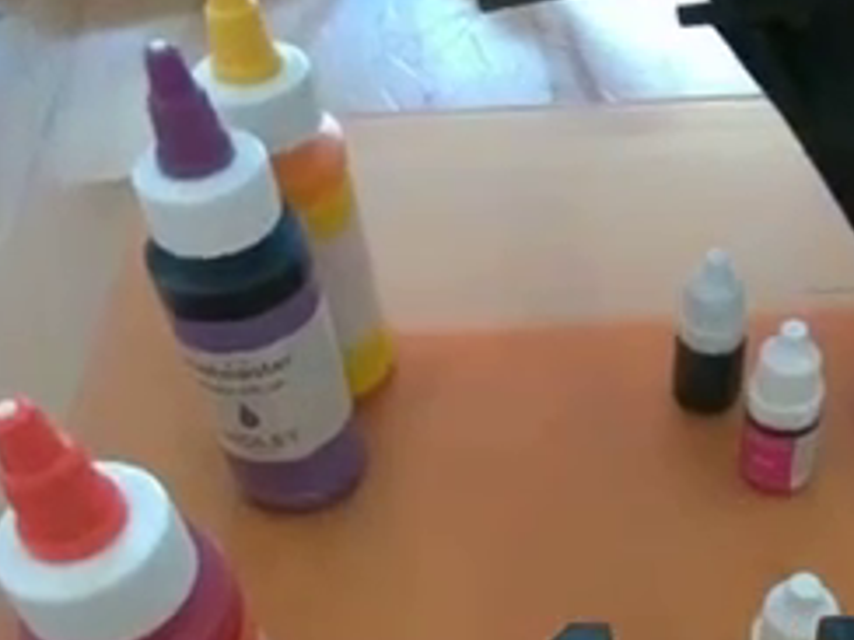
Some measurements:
[request] What's the purple-capped bottle at pixel (229, 253)'s width? Use centimeters.
[reply] 3.2 cm
[request] How far is the orange-bodied bottle at pixel (260, 82) to the purple-capped bottle at pixel (229, 253)? Use centimeters.
[reply] 4.6 cm
